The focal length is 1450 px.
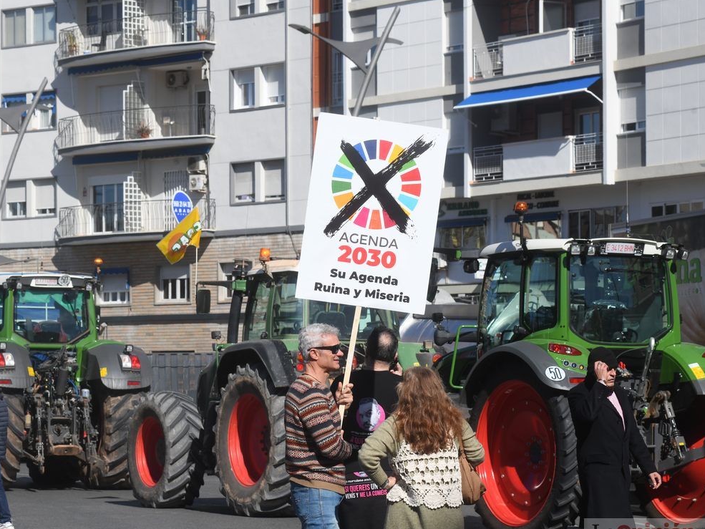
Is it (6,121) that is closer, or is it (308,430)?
(308,430)

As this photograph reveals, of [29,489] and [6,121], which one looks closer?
[29,489]

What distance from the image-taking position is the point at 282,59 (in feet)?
137

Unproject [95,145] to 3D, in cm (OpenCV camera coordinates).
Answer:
(-786, -363, 4430)

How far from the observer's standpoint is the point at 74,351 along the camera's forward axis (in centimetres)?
1919

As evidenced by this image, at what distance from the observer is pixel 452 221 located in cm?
3771

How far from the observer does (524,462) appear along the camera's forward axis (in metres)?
12.0

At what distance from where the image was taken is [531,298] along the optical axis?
500 inches

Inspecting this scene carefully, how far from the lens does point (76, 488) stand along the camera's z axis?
761 inches

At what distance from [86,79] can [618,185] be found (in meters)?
19.3

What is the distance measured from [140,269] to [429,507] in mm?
38330

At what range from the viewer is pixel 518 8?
1436 inches

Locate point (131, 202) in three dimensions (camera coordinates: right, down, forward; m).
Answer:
(-6.76, -1.90, 44.27)

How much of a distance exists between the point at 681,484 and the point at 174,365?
79.5 feet

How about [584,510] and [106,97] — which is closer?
[584,510]

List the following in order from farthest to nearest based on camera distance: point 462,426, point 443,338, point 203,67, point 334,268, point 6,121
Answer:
point 203,67 > point 6,121 > point 443,338 > point 334,268 > point 462,426

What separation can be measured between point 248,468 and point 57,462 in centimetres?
576

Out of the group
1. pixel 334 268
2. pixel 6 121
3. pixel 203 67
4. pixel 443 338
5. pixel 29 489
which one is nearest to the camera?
pixel 334 268

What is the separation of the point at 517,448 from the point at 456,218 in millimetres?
25732

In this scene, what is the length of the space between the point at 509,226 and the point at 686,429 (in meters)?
24.6

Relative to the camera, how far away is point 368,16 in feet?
128

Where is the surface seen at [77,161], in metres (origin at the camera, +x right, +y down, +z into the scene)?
(-8.66, -3.25, 45.64)

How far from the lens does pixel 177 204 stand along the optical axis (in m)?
40.3
